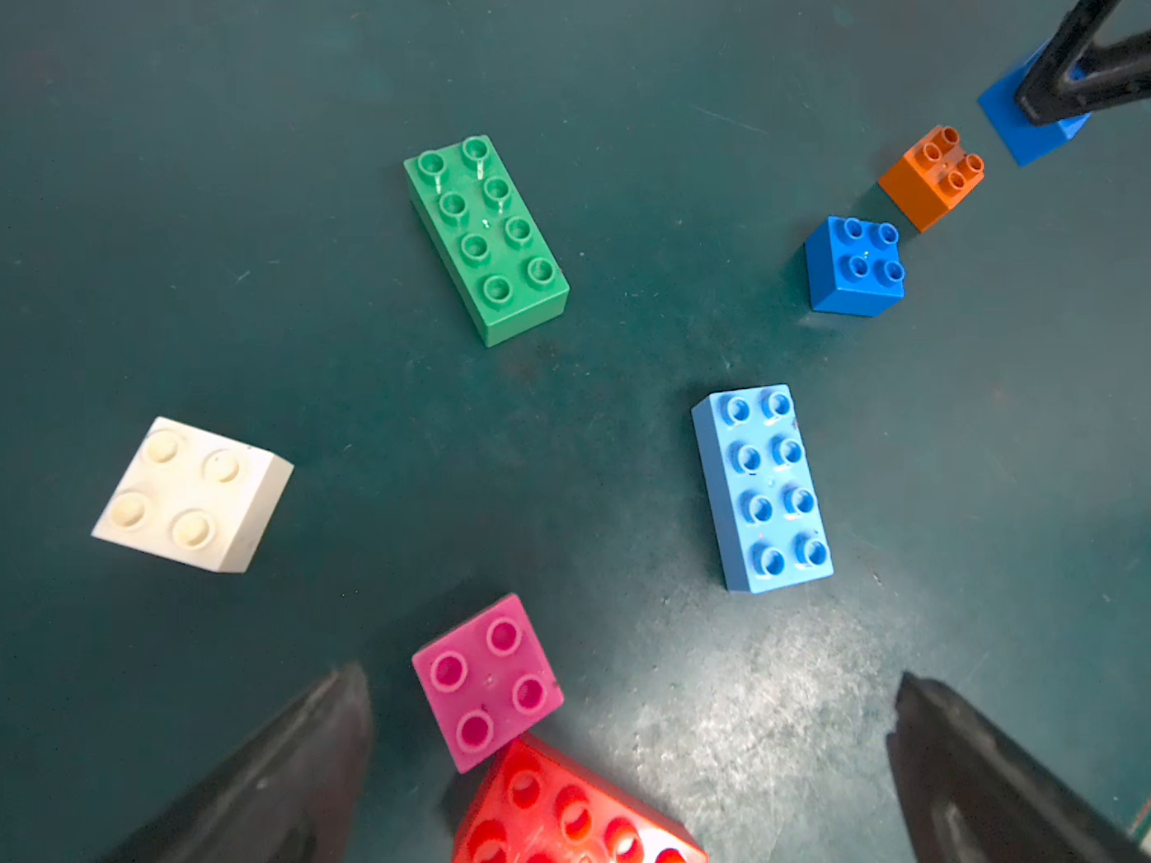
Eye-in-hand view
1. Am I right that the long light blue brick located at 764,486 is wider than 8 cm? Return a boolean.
false
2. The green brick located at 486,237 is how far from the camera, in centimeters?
18 cm
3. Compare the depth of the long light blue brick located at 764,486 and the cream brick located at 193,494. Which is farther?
the long light blue brick
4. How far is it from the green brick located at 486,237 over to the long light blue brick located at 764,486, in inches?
5 in
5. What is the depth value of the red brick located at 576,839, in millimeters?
141 mm
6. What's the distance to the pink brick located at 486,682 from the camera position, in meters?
0.15 m
